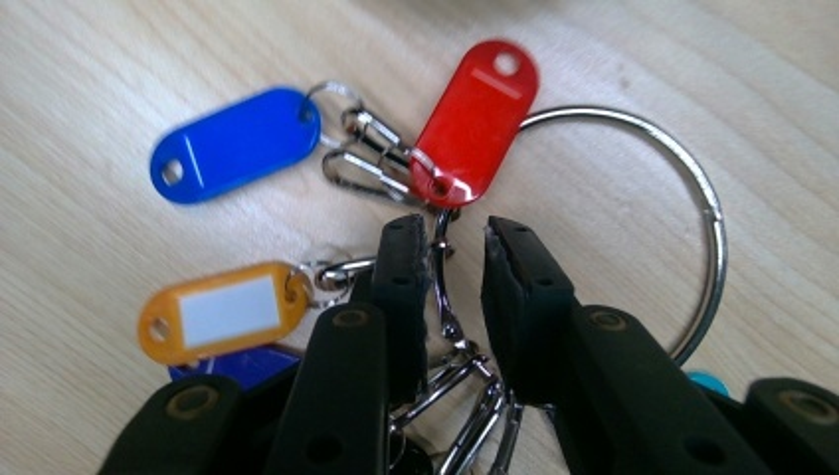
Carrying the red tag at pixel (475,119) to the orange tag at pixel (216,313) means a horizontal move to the left in the frame.
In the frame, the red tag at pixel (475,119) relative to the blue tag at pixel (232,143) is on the right.
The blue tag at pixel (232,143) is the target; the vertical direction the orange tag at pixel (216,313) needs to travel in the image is up.
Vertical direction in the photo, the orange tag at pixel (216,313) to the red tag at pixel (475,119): up.
